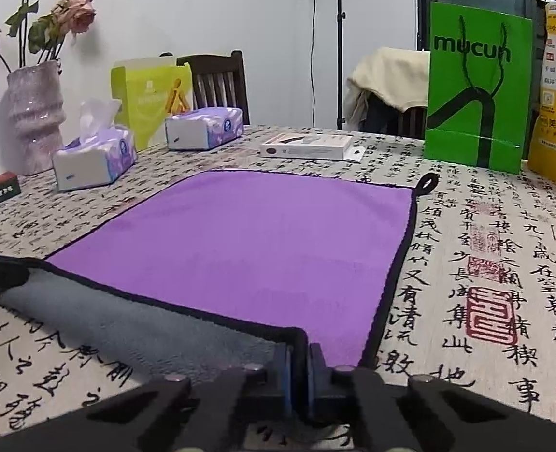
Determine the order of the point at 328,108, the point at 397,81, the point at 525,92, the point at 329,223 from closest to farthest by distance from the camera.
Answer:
the point at 329,223
the point at 525,92
the point at 397,81
the point at 328,108

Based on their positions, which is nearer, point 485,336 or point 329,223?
point 485,336

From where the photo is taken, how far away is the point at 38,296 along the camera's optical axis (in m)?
0.212

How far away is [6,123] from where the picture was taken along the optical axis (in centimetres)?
63.2

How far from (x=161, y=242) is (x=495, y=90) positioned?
1.701ft

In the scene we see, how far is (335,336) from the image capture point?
0.609 ft

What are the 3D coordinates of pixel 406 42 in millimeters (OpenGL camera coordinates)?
(667, 1010, -1675)

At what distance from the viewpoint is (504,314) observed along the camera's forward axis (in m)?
0.192

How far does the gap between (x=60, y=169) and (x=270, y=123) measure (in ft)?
4.095

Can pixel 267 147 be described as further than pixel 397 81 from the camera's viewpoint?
No

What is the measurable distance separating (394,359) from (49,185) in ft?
1.994

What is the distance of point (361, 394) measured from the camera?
7.4 centimetres

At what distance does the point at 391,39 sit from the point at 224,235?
1.817m

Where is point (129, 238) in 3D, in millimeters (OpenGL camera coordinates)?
(-135, -9, -307)

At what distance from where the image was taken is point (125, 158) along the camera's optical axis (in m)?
0.539

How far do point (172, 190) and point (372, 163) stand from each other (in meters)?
0.286

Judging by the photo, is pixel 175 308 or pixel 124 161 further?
pixel 124 161

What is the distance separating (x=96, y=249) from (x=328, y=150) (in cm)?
35.6

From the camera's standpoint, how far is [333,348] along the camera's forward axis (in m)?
0.176

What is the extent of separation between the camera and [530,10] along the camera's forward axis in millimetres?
1319

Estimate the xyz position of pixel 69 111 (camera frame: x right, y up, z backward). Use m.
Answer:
(-0.546, 0.313, -0.797)

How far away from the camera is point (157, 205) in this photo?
0.374 meters

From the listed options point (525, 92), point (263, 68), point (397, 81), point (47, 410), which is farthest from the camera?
point (263, 68)
